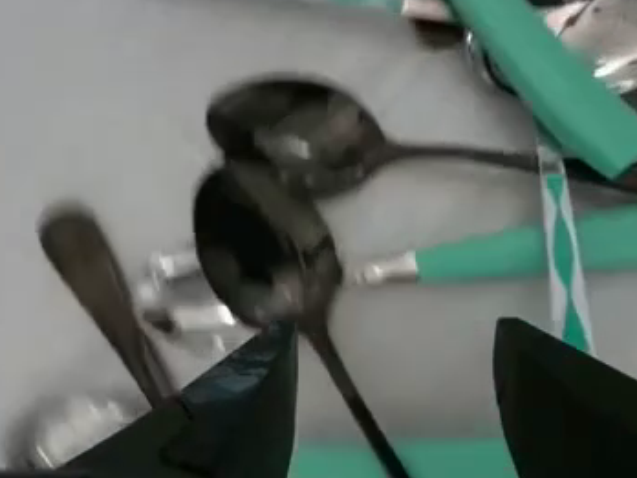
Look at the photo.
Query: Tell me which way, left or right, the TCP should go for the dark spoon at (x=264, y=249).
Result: left
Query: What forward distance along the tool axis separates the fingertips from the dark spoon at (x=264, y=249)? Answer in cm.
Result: 6.4
